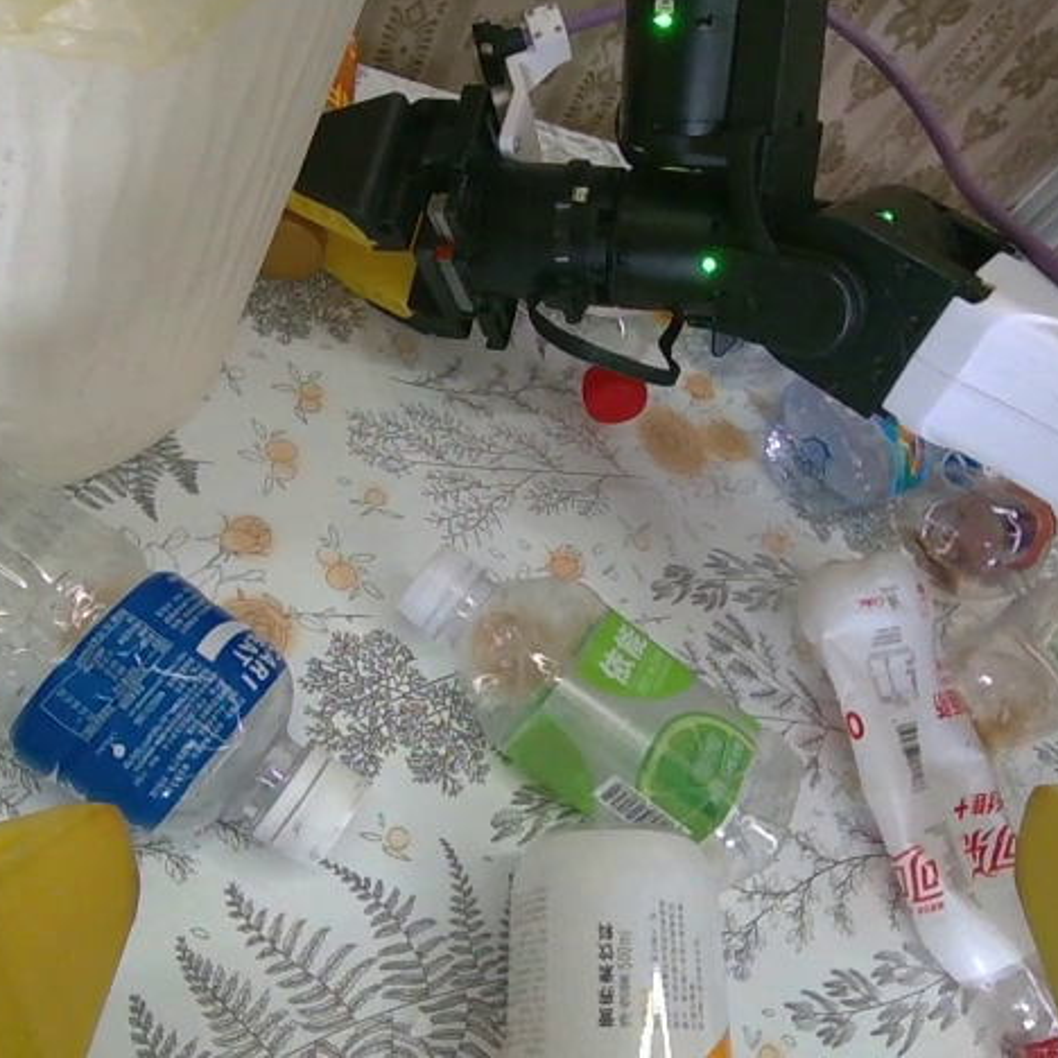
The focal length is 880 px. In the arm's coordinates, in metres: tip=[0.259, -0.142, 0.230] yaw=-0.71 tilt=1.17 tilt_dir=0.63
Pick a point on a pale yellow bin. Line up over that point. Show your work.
Pale yellow bin: at (48, 222)
Where the gripper would land: below the picture
Offset right in the picture: about -0.096 m
Offset up in the picture: about 0.152 m
Picture right, in the arm's axes = (cos(yaw), sin(yaw)) = (cos(-0.71), sin(-0.71)) = (0.758, -0.652)
Picture up, in the arm's axes = (-sin(yaw), cos(yaw)) = (0.652, 0.758)
Move = offset right * picture right + offset up * picture up = -0.096 * (0.758, -0.652) + 0.152 * (0.652, 0.758) = (0.026, 0.178) m
Goal = tip + move = (0.259, -0.142) + (0.026, 0.178) = (0.285, 0.036) m
Length of the move = sqrt(0.026^2 + 0.178^2) = 0.180 m
Already lined up (within 0.02 m)? 0.180 >= 0.02, so no
